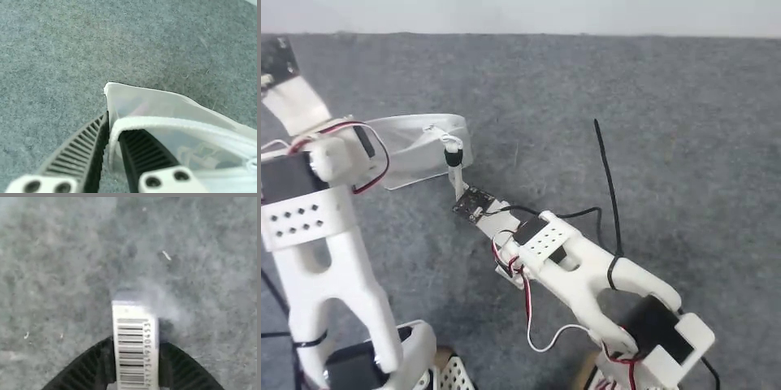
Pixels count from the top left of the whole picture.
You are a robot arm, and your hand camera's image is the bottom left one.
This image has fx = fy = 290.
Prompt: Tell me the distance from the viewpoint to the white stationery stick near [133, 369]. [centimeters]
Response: About 11.7cm.

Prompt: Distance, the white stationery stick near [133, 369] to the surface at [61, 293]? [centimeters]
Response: About 4.2cm.

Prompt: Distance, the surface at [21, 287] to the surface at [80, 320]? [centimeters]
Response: About 2.6cm.

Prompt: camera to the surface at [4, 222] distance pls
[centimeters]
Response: About 11.5cm.

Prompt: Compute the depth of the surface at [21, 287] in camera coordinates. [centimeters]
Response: About 12.2cm.

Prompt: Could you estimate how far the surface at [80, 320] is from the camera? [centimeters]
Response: About 12.5cm.

